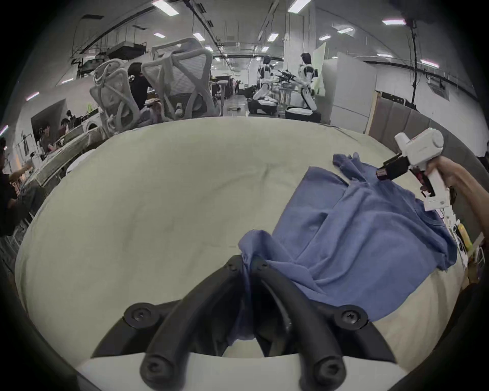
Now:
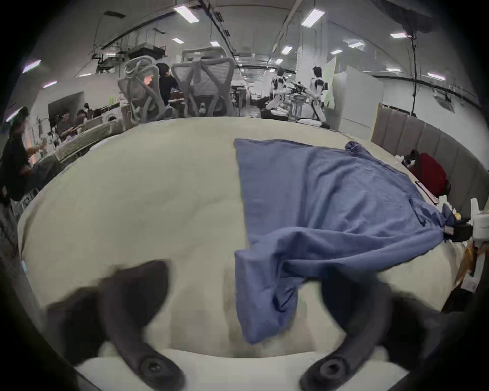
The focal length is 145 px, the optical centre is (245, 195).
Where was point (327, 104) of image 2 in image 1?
[318, 92]
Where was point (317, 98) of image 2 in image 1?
[307, 86]
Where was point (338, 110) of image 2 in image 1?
[329, 97]
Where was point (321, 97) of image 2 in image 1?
[311, 84]
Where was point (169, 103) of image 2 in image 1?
[145, 105]
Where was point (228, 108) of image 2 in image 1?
[208, 105]
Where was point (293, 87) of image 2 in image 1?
[281, 75]
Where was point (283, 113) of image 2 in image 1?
[271, 102]
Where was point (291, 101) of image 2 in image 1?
[279, 89]
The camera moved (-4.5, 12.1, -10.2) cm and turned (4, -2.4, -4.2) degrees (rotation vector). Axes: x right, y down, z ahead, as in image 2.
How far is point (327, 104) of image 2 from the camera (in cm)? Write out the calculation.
Match in image 1: (318, 92)
Lens distortion: too large to triangulate
Depth by eye ≈ 266.3 cm
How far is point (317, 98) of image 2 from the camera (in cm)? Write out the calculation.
Match in image 1: (307, 86)
Lens distortion: too large to triangulate
Depth by eye ≈ 219.5 cm
